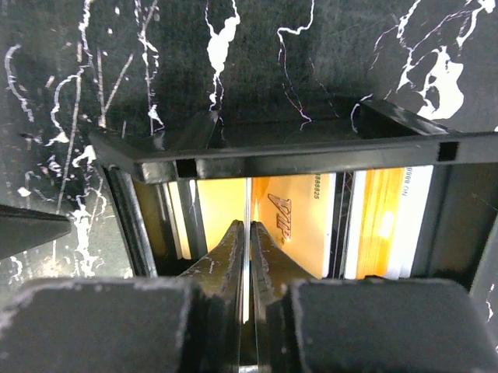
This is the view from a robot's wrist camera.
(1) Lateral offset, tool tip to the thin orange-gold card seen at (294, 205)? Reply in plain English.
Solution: For the thin orange-gold card seen at (294, 205): 2.5 cm to the right.
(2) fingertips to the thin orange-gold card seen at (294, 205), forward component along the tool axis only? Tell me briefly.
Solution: About 1.8 cm along the axis.
